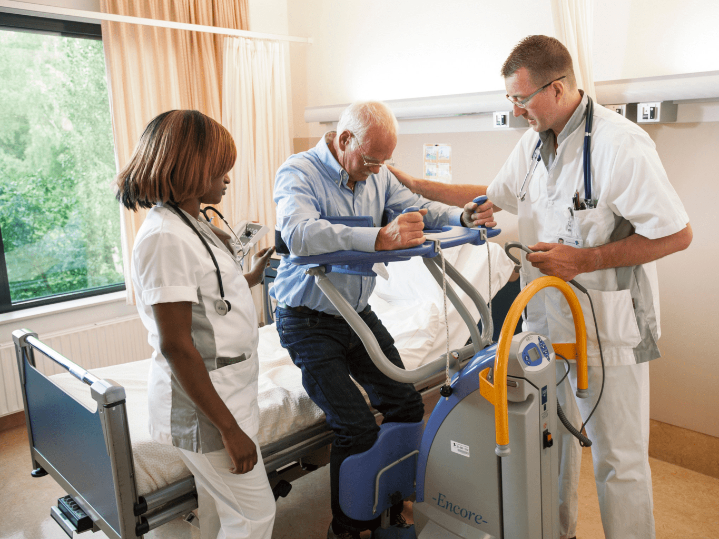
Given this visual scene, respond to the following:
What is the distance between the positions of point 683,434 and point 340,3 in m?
3.54

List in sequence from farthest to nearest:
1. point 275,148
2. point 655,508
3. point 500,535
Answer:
1. point 275,148
2. point 655,508
3. point 500,535

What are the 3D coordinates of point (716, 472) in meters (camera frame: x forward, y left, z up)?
(2.65, -1.71, -0.97)

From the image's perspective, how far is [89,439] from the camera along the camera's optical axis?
181cm

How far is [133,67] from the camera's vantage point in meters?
3.57

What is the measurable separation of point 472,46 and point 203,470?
2.83m

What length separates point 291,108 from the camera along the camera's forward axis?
15.2 ft

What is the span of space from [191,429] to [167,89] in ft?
9.70

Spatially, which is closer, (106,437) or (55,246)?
(106,437)

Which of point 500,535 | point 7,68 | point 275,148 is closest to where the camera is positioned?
point 500,535

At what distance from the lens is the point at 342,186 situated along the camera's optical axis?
6.29 ft

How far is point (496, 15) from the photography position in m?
3.15

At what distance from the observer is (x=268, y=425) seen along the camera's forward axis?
80.7 inches

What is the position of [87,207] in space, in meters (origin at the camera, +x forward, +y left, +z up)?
(3.91, 1.89, 0.43)

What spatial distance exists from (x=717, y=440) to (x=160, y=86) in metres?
3.79

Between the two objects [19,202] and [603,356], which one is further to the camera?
[19,202]

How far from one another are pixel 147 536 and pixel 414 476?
3.97 feet

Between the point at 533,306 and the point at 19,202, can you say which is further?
the point at 19,202

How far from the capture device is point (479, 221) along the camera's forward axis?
6.02 feet

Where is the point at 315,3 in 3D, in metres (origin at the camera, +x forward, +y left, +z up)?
(4.29, 0.33, 2.03)

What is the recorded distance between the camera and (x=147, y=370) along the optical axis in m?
2.44

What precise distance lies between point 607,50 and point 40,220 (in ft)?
11.6

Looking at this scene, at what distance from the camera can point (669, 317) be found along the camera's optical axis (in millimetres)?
2706
